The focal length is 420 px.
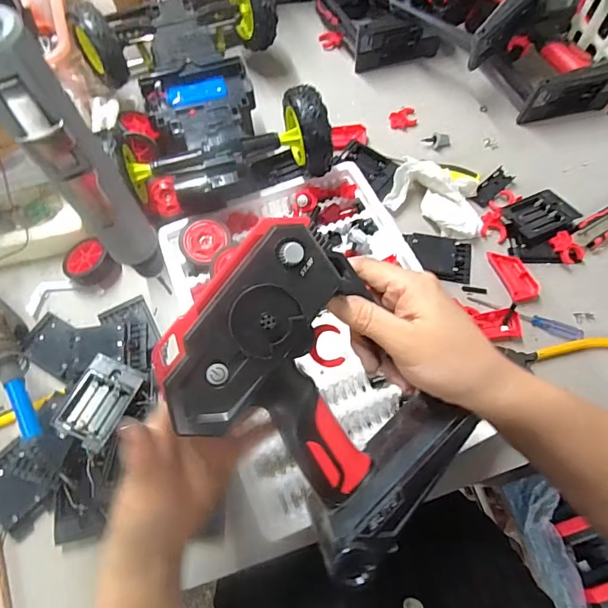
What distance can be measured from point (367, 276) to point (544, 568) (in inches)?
21.20

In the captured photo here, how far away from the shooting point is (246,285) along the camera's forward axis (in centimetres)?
24.5

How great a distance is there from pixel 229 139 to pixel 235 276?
260mm

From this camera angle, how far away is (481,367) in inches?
9.71

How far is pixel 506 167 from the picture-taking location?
55.4 cm

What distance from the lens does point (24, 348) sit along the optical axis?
1.519 feet

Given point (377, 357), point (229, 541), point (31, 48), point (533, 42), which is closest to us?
point (31, 48)

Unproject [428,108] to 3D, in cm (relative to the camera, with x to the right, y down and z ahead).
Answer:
(17.9, -28.1, 60.6)

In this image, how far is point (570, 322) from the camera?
0.471 m

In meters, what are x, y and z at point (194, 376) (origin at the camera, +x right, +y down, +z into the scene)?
(-0.063, 0.042, 0.242)

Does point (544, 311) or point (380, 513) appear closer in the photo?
point (380, 513)

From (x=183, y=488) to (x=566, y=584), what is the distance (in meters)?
0.556

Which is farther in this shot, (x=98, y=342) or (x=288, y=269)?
(x=98, y=342)

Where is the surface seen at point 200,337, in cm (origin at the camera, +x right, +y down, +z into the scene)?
(-5.9, 1.9, 24.2)

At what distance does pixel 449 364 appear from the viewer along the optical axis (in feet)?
0.793

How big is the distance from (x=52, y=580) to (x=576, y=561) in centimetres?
63.7

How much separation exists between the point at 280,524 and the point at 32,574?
0.766 ft

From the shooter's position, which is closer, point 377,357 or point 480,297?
point 377,357

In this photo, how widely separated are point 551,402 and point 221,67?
20.31 inches

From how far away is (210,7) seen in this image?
0.564 metres

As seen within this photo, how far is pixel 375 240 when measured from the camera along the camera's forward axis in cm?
48.3

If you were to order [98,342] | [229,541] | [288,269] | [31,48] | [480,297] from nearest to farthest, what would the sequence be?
[31,48] < [288,269] < [229,541] < [98,342] < [480,297]

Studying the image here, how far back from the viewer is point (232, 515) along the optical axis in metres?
0.403
